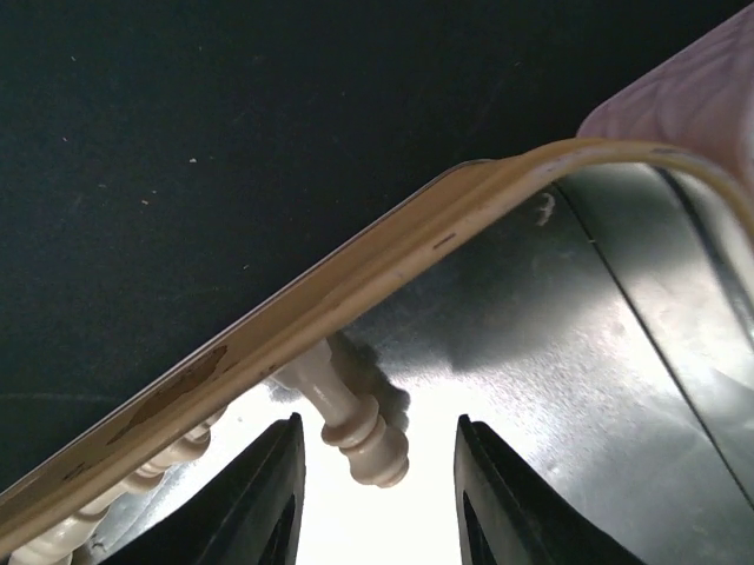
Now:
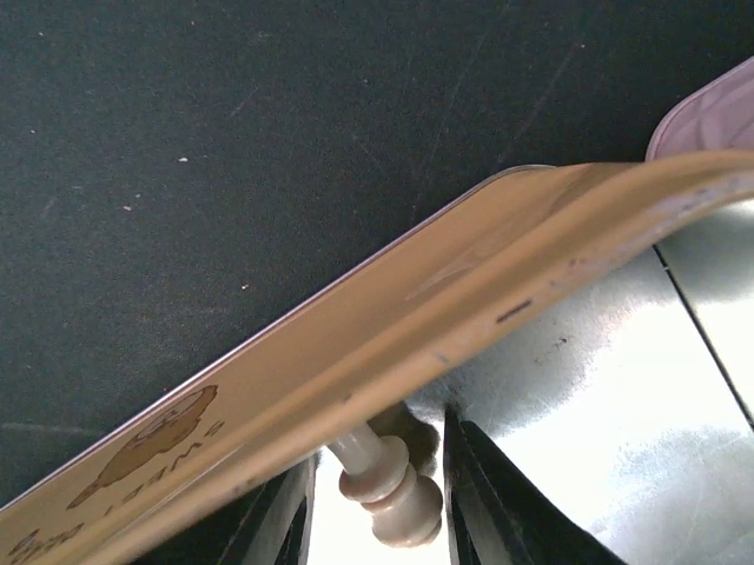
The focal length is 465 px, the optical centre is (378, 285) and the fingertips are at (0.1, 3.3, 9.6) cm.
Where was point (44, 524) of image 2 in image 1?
[87, 458]
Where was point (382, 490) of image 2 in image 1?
[356, 436]
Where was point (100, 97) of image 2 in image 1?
[122, 109]
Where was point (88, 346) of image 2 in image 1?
[111, 322]
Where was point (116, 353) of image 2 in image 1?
[135, 327]
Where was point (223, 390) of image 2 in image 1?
[232, 346]
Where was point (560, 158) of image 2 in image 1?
[502, 153]
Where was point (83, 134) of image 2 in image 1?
[107, 141]
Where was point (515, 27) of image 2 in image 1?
[465, 48]
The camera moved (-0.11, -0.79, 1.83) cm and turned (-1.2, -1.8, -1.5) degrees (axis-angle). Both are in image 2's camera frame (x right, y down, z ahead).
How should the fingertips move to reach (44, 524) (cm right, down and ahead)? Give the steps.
Same point in image 1: (87, 458)
Lens distortion: small
Without the rotation = (87, 458) rotated by (1.2, 1.8, 1.5) degrees = (105, 437)
Shift in y = 437 − 524 = -87 px
Pixels from centre = 437 − 285 = 152 px
Depth = (focal length × move down − pixels from centre × move ahead) ÷ shift = (465 × (-0.79) − 152 × 1.83) ÷ (-87) = (-367.35 − 278.16) ÷ (-87) = -645.51 ÷ (-87) = 7.4 cm
Right of the camera = (x − centre x) × depth ÷ focal length = (44 − 378) × 7.4 ÷ 465 = -5.3 cm
Down from the camera = (y − centre y) × depth ÷ focal length = (524 − 285) × 7.4 ÷ 465 = 3.8 cm
From the fingertips = (right, down, depth) − fingertips = (-5.3, 3.8, 7.4) − (0.1, 3.3, 9.6) = (-5.4, 0.5, -2.2) cm
If I closed now, would that point be between the fingertips? no
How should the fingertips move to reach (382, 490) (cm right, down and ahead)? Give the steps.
Same point in image 1: (356, 436)
Lens distortion: small
Without the rotation = (356, 436) rotated by (1.2, 1.8, 1.5) degrees = (367, 425)
Shift in y = 425 − 490 = -65 px
Pixels from centre = 425 − 285 = 140 px
Depth = (focal length × move down − pixels from centre × move ahead) ÷ shift = (465 × (-0.79) − 140 × 1.83) ÷ (-65) = (-367.35 − 256.2) ÷ (-65) = -623.55 ÷ (-65) = 9.6 cm
Right of the camera = (x − centre x) × depth ÷ focal length = (382 − 378) × 9.6 ÷ 465 = 0.1 cm
Down from the camera = (y − centre y) × depth ÷ focal length = (490 − 285) × 9.6 ÷ 465 = 4.2 cm
From the fingertips = (right, down, depth) − fingertips = (0.1, 4.2, 9.6) − (0.1, 3.3, 9.6) = (0.0, 0.9, 0.0) cm
If I closed now, would that point be between the fingertips? yes
